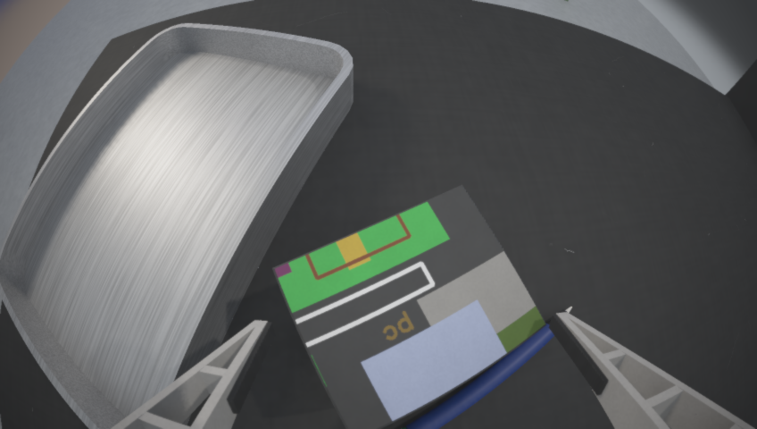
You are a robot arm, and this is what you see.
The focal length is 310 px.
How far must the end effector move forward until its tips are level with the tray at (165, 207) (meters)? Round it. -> 0.08 m forward.
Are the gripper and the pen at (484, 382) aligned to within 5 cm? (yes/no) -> No.
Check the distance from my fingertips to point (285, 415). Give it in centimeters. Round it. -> That's about 10 cm.
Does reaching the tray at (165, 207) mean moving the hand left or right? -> My answer: left.
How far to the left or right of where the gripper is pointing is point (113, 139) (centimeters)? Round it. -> 23 cm left, more or less.
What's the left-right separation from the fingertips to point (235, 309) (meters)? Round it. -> Best guess: 0.09 m left.
